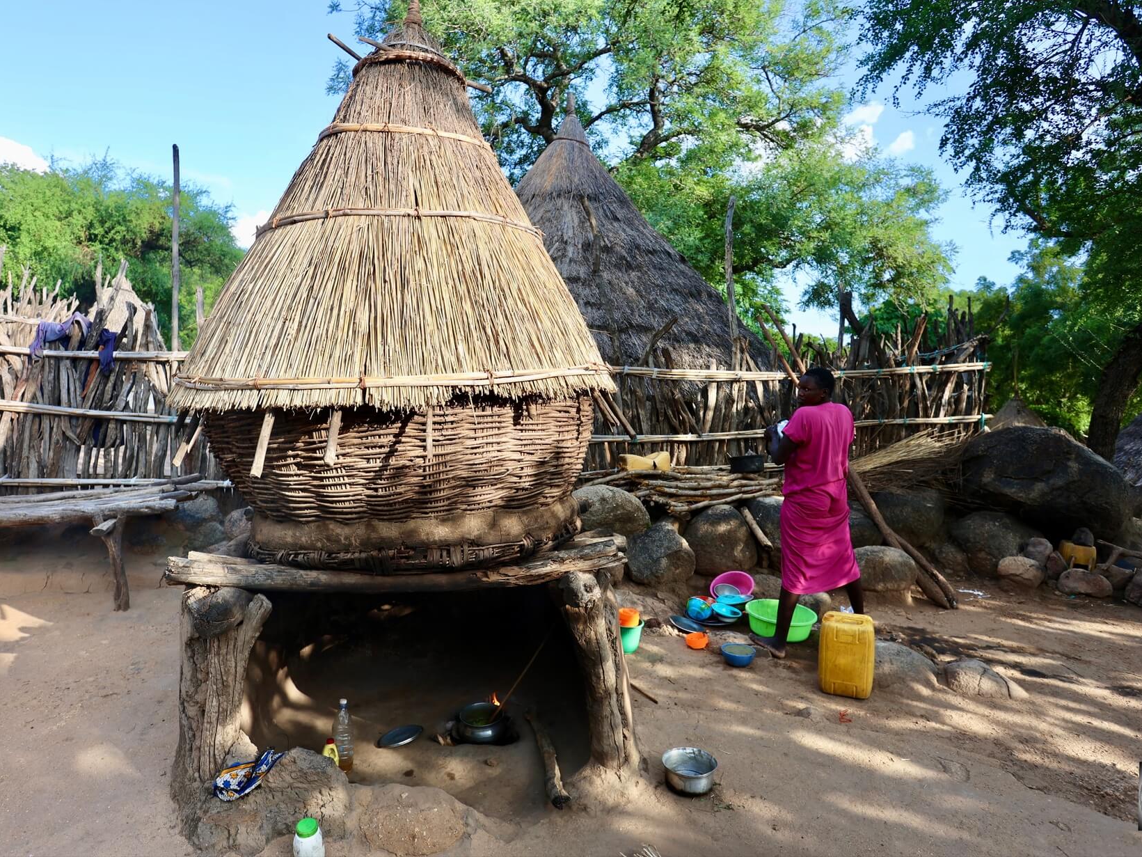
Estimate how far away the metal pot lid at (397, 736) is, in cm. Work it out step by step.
Edge pixels: (376, 744), (423, 729)
Physical span ≈ 23.7 cm
Span in the image = √((423 - 376)² + (744 - 729)²) = 49 px
Focal length ≈ 670 px
Distance from the camera = focal length · physical span / span in the image = 670 · 23.7 / 49 = 324.1 cm
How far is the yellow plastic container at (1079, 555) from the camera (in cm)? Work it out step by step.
Edge pixels: (1058, 552), (1096, 552)
Physical span ≈ 32.9 cm
Span in the image = 1096 - 1058 = 38 px
Distance from the camera = focal length · physical span / span in the image = 670 · 32.9 / 38 = 580.1 cm
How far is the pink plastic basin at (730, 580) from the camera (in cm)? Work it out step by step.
Edge pixels: (708, 586), (754, 583)
Physical span ≈ 36.4 cm
Span in the image = √((754 - 708)² + (586 - 583)²) = 46 px
Distance from the camera = focal length · physical span / span in the image = 670 · 36.4 / 46 = 530.2 cm
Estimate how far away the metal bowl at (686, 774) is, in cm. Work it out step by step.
Edge pixels: (662, 764), (717, 764)
Physical span ≈ 23.0 cm
Span in the image = 717 - 662 = 55 px
Distance from the camera = focal length · physical span / span in the image = 670 · 23.0 / 55 = 280.2 cm
